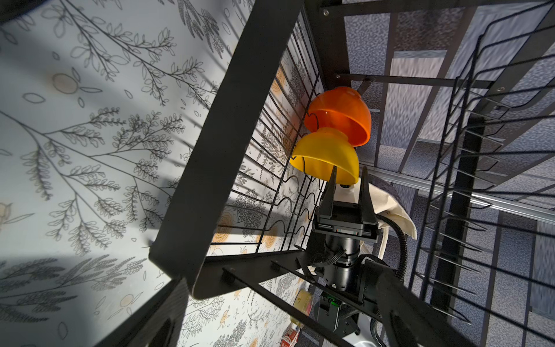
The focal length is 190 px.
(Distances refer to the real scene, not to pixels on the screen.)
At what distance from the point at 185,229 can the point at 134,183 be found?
5.1cm

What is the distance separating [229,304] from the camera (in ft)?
0.94

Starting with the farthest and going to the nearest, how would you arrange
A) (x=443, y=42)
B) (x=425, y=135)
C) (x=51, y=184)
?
(x=425, y=135) > (x=443, y=42) > (x=51, y=184)

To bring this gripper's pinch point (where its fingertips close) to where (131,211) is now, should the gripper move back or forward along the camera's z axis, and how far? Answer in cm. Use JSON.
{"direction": "forward", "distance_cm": 4.6}

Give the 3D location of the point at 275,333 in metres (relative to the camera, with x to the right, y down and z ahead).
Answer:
(-0.013, 0.404, 0.523)

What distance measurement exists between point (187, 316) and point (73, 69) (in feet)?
0.76

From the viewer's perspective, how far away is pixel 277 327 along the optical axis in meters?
0.52

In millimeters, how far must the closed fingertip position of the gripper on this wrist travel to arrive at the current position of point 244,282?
79

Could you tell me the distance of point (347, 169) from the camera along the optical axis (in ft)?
0.85

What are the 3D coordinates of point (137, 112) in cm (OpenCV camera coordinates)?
(-9.5, -3.7, 13.0)

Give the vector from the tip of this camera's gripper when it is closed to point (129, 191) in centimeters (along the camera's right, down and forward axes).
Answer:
(-10.7, -3.8, 4.2)

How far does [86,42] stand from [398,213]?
0.69m

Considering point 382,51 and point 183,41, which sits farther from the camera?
point 382,51

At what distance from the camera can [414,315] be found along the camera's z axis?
2.61 inches

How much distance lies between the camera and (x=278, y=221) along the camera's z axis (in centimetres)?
36.4

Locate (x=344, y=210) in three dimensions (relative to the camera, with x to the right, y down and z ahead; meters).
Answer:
(0.104, 0.057, 0.317)

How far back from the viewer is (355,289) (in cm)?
31.8

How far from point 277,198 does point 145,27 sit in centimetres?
26.2

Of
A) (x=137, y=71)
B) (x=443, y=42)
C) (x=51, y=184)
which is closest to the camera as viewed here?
(x=51, y=184)

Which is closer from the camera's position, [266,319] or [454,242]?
[454,242]

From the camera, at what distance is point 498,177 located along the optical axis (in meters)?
0.57

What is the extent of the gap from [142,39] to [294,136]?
240 mm

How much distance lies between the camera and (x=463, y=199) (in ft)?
0.79

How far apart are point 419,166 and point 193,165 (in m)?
0.78

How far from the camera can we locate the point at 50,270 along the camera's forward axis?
0.367ft

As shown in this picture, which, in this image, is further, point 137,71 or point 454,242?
point 454,242

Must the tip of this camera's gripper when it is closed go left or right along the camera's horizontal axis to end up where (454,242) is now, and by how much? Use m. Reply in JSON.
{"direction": "right", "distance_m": 0.207}
